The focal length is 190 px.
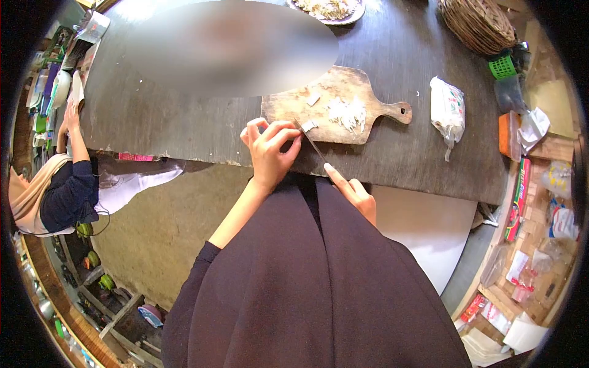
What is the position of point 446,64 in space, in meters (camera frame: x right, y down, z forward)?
(0.424, -0.336, 0.334)

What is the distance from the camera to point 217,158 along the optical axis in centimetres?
36.9

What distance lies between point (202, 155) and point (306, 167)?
22.1cm

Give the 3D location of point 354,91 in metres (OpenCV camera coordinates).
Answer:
(0.113, -0.179, 0.335)

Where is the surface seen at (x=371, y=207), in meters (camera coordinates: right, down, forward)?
(0.130, 0.044, 0.315)

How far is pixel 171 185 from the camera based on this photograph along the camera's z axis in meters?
1.358

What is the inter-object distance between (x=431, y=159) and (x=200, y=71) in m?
0.574

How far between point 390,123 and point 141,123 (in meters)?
0.592

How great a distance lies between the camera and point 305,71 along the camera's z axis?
32.9 cm

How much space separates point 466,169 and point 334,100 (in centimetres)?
43.5

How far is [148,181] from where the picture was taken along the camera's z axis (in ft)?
2.818

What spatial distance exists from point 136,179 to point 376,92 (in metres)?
1.102

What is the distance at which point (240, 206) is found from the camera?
0.342m

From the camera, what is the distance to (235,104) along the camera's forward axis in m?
0.349

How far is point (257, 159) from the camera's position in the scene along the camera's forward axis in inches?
12.50

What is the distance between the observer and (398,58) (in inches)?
13.09

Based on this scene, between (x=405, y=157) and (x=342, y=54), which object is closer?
(x=342, y=54)

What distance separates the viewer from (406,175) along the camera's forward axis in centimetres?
38.2

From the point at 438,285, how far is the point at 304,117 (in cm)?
87.9
